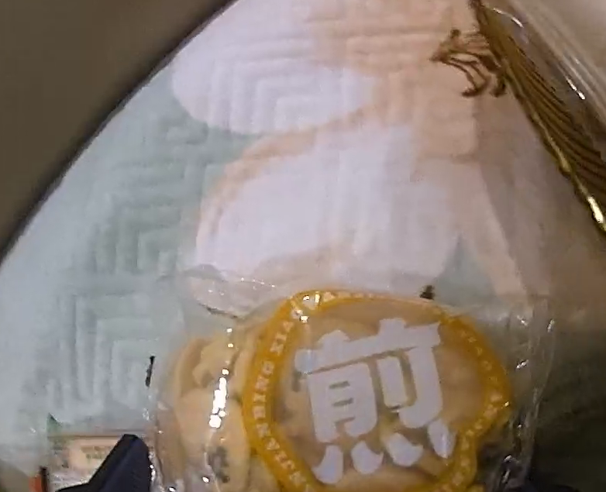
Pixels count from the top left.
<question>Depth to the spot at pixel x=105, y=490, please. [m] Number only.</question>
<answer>0.081</answer>
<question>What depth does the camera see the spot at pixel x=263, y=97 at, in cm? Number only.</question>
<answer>16.3</answer>
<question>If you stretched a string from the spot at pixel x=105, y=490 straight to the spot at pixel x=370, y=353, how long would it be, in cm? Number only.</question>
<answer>6.2</answer>
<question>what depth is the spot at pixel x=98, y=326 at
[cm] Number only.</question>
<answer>16.3</answer>
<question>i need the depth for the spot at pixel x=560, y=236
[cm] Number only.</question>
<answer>11.8</answer>
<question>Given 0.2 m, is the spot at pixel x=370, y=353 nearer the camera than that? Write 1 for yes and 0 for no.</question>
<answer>1</answer>
